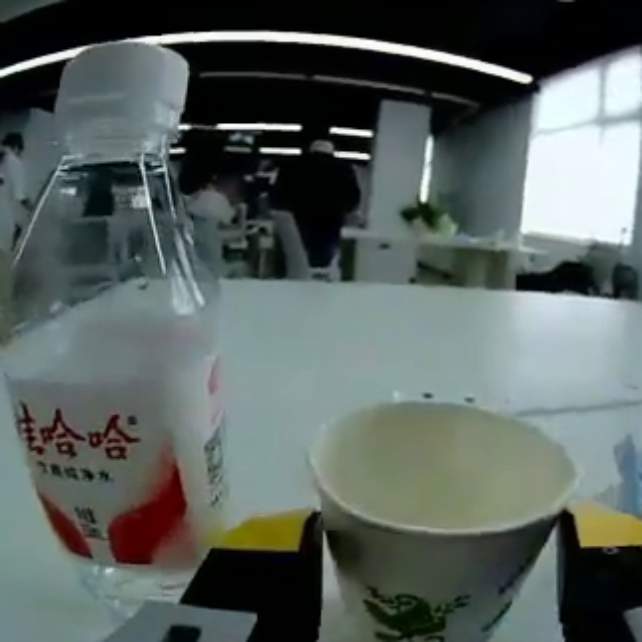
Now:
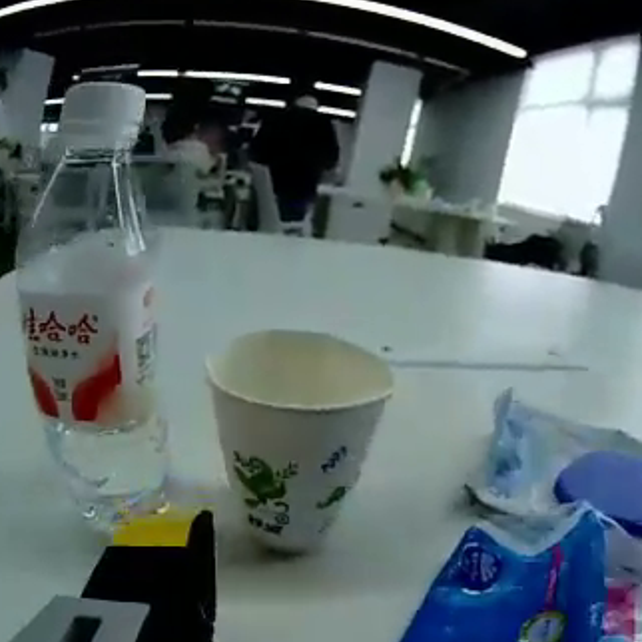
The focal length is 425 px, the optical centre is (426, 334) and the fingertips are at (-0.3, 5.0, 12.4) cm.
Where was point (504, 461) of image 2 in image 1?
out of view
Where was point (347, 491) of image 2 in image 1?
[513, 601]
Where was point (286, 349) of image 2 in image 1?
[403, 430]
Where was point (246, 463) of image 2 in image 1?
[388, 599]
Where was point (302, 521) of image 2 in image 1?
out of view
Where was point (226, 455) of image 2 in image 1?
[347, 579]
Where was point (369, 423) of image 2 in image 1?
[550, 524]
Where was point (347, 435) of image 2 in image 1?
[529, 548]
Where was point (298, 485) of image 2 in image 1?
[463, 616]
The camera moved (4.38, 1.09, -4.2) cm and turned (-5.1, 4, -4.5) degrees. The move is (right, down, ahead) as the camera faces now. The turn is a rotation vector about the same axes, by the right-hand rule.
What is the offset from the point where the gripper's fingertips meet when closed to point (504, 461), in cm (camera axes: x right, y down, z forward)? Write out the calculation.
In image 1: out of view, so can't triangulate
Depth by eye ~ 23.4 cm
Right of the camera ~ 4.5 cm
Down from the camera ~ 7.3 cm
Offset = (right, down, depth) - fingertips = (4.5, 7.3, 23.4) - (-0.3, 5.0, 12.4) = (4.8, 2.3, 11.0) cm
Between the fingers? no
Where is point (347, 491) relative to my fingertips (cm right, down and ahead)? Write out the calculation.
In image 1: (513, 601)
Lens distortion: too large to triangulate
Depth by eye ~ 16.2 cm
Right of the camera ~ -3.2 cm
Down from the camera ~ 6.4 cm
Offset = (right, down, depth) - fingertips = (-3.2, 6.4, 16.2) - (-0.3, 5.0, 12.4) = (-2.9, 1.4, 3.8) cm
Between the fingers? no
